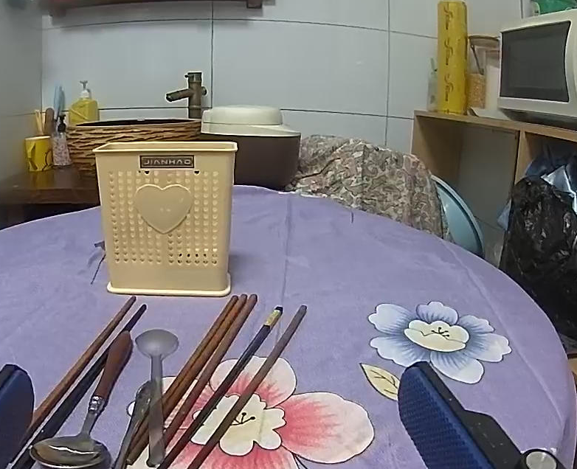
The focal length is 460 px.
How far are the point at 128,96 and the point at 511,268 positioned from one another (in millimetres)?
1233

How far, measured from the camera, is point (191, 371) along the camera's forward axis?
13.00 inches

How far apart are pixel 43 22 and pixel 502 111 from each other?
1476mm

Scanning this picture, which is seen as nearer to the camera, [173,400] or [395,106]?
[173,400]

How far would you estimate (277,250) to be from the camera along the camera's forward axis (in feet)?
2.01

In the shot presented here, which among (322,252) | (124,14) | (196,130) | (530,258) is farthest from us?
(124,14)

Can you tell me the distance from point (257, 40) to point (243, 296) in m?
1.16

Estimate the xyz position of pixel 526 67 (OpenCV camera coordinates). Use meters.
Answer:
(0.618, -0.413, 0.982)

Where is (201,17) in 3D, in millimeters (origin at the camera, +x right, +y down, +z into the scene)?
(-261, -710, 1339)

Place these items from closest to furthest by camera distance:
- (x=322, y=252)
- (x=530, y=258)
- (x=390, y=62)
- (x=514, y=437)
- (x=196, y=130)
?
(x=514, y=437) < (x=322, y=252) < (x=530, y=258) < (x=196, y=130) < (x=390, y=62)

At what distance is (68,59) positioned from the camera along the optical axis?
1.32m

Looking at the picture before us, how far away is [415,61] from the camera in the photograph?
57.46 inches

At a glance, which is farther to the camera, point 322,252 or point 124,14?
point 124,14

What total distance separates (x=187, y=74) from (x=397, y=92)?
709 mm

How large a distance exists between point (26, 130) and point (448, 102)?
1.33 meters

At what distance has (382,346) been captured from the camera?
391 mm

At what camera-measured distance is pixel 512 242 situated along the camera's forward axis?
0.84 meters

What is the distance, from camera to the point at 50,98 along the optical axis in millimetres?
1339

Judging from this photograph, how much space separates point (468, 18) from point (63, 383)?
1.61m

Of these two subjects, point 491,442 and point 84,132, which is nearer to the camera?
point 491,442

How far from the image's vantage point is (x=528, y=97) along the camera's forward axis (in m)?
0.99

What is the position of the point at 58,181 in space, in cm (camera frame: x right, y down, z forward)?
(-59.1, -14.0, 106.4)

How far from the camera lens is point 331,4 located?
4.513 ft
